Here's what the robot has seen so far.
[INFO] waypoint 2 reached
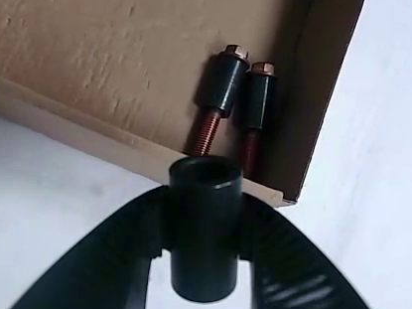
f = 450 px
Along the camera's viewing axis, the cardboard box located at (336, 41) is 25.1 cm out.
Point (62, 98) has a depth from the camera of 25.5 cm.
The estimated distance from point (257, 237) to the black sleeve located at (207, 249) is 1.7 cm.
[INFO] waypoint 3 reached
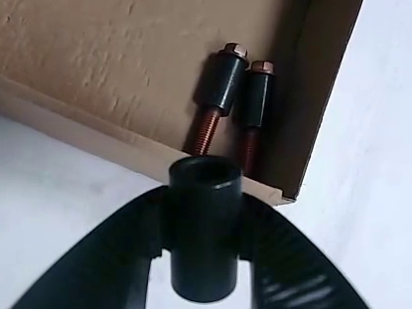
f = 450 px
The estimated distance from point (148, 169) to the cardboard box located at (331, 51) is 12.2 cm.
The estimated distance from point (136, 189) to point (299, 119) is 10.1 cm.
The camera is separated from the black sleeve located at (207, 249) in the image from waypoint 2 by 12.6 cm.
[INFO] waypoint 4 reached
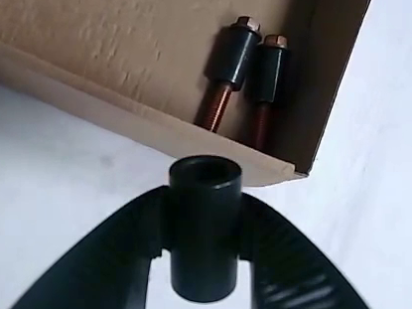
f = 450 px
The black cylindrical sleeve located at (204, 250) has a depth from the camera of 12.6 cm.
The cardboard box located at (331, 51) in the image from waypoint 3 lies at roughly 25.0 cm from the camera.
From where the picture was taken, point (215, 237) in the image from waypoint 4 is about 12.4 cm away.
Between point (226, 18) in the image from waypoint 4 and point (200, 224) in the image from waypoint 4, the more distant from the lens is point (226, 18) in the image from waypoint 4.
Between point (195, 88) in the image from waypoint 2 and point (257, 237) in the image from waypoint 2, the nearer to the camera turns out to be point (257, 237) in the image from waypoint 2.
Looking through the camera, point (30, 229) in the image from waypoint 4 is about 23.7 cm away.
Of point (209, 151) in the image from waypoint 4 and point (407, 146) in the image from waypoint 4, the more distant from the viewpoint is point (407, 146) in the image from waypoint 4.
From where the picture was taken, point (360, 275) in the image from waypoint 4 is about 27.2 cm away.
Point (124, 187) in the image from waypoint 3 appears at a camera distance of 25.7 cm.
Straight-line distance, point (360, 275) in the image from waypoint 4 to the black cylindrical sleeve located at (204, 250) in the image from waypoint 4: 18.0 cm.
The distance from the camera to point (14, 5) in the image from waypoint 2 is 26.1 cm.
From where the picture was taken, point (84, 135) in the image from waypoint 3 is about 21.7 cm away.
